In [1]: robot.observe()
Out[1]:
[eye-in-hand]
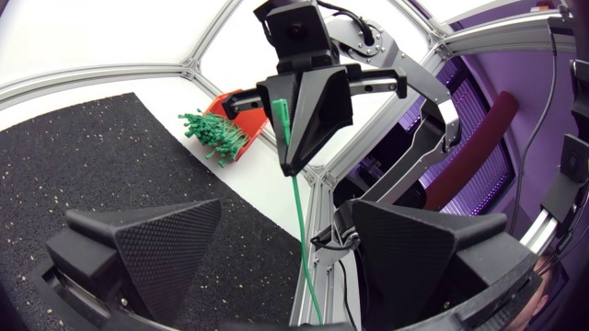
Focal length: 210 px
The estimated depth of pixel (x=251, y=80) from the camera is 76.5 centimeters.
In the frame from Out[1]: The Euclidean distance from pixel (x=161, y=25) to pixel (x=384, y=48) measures 63.0 centimeters.
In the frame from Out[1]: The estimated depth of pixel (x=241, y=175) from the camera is 54.1 centimeters.
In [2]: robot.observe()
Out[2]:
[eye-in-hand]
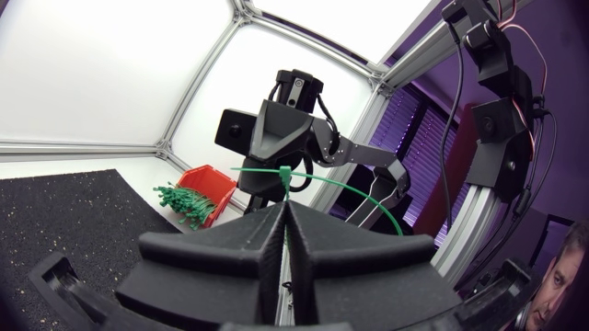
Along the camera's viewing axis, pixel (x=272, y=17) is 83.4 centimeters out.
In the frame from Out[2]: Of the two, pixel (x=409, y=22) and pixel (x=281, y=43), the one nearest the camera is pixel (x=409, y=22).
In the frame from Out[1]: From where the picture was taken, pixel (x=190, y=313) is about 19.0 centimeters away.
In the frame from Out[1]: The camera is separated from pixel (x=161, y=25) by 48.2 centimeters.
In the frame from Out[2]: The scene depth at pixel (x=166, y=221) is 45.5 centimeters.
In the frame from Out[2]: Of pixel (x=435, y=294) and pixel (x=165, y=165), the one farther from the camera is pixel (x=165, y=165).
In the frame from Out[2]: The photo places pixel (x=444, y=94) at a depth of 207.9 centimeters.
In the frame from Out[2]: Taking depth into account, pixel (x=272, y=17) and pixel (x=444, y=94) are 248.0 centimeters apart.
